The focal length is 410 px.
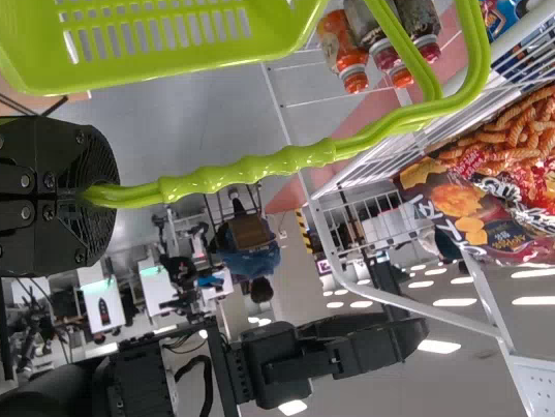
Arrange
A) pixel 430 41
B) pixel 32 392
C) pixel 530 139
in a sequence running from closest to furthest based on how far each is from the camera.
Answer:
pixel 32 392, pixel 530 139, pixel 430 41

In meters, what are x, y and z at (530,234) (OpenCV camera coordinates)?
(0.359, 0.036, 0.593)

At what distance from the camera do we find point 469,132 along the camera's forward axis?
504 millimetres

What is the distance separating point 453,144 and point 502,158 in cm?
6.3

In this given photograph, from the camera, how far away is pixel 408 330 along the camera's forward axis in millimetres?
320

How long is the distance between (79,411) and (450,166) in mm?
492

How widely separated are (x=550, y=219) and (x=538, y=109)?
155mm

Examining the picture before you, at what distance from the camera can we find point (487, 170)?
501 mm

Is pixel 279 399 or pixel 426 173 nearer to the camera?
pixel 279 399

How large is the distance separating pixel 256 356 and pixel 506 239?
46.3 cm

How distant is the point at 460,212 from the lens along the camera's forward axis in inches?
24.62

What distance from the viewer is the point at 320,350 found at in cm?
31.9

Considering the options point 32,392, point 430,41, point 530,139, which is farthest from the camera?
point 430,41

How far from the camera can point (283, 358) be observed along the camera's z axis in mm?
325

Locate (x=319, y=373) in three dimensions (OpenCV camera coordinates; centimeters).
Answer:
(3.1, 12.2, 30.7)

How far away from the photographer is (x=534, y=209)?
50.0 cm

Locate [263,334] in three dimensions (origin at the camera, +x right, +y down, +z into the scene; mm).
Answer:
(-12, 104, 337)

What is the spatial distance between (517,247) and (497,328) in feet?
0.588

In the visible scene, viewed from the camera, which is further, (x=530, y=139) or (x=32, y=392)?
(x=530, y=139)

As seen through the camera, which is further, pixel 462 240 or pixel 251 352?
pixel 462 240

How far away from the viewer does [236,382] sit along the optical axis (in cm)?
33.2

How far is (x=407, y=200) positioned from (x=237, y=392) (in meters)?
0.453

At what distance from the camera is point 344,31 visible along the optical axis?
633 millimetres
